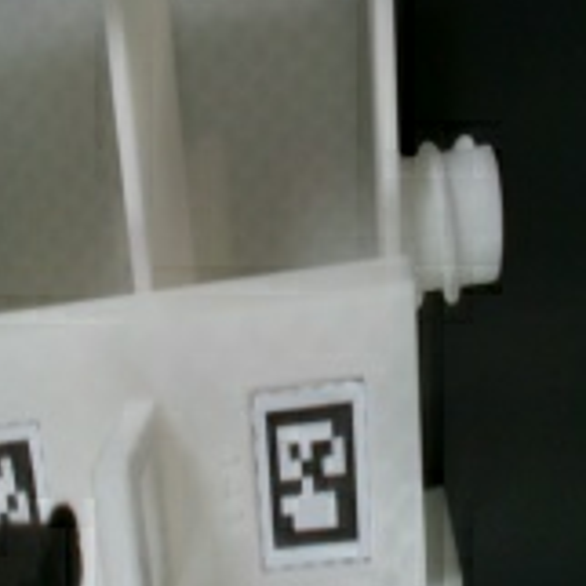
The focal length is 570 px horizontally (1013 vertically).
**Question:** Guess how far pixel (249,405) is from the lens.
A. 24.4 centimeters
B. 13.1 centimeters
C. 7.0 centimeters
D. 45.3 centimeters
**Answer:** B

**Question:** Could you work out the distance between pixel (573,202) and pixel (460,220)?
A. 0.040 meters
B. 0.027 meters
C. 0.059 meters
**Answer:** C

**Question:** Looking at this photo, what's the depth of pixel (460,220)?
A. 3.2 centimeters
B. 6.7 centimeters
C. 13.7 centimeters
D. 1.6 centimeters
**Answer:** C

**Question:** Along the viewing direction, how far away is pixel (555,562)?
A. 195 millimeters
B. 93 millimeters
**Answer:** A

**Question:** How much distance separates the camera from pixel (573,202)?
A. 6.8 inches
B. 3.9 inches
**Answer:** A

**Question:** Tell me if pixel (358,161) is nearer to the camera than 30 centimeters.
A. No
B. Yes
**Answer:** B

